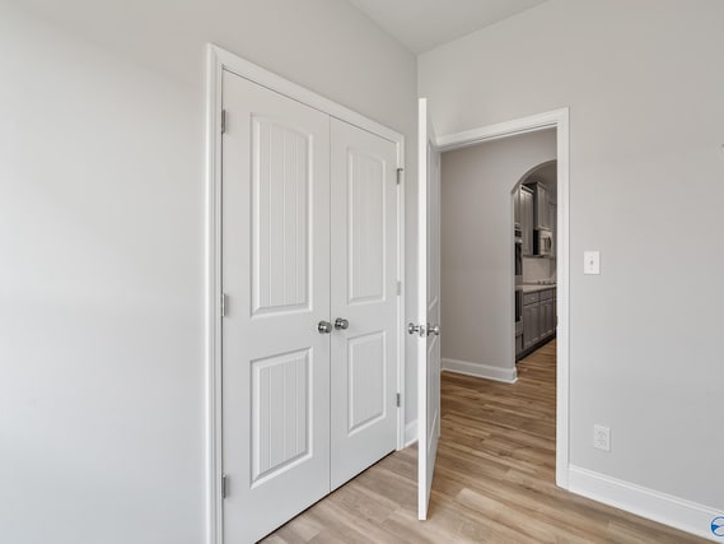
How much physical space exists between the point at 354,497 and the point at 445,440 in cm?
91

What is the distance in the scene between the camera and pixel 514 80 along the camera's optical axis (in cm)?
222

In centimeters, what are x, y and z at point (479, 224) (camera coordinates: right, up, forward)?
(133, 53, 413)

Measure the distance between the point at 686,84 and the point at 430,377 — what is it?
1.93 metres

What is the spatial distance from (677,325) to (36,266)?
8.34ft

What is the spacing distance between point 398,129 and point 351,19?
2.22 feet

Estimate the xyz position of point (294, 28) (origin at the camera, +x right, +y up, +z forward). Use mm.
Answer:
(-321, 1173, 1815)

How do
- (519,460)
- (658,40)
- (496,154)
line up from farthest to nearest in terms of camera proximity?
(496,154) → (519,460) → (658,40)

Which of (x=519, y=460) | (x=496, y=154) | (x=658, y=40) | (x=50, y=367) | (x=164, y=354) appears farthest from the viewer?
(x=496, y=154)

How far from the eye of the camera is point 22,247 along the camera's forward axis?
110 cm

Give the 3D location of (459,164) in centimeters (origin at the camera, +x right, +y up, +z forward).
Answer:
(114, 123, 424)

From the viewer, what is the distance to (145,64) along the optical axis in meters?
1.33

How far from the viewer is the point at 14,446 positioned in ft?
3.60

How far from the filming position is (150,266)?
1343 mm

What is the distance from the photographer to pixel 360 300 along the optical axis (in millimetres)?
2196

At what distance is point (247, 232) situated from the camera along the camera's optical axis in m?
1.62

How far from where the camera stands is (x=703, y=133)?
164cm

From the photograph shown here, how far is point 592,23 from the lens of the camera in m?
1.94

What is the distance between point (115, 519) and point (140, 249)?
90cm

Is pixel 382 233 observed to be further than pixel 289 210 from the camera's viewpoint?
Yes

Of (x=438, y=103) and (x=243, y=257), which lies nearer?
(x=243, y=257)

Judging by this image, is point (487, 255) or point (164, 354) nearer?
point (164, 354)

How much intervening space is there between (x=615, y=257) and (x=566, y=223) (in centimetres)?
30
